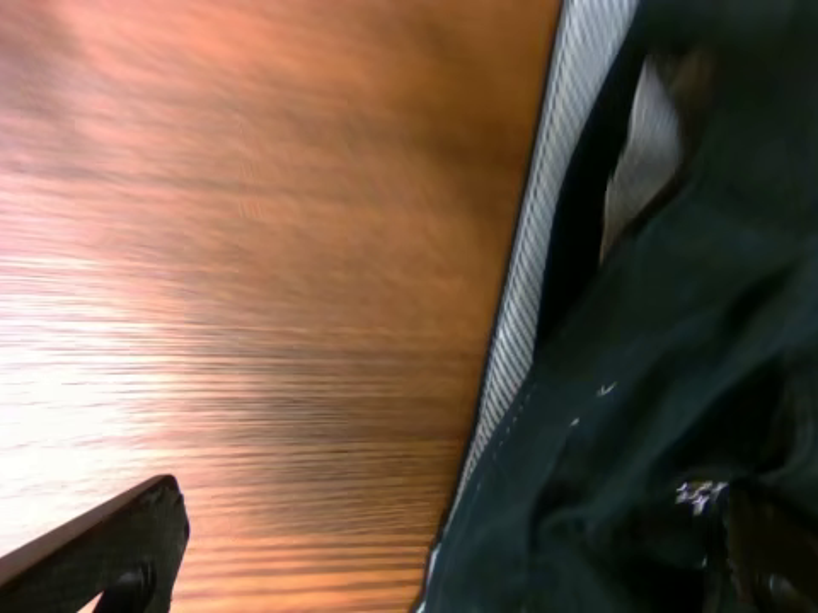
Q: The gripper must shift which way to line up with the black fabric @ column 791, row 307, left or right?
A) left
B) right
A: B
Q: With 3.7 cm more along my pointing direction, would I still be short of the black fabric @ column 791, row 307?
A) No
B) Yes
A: B
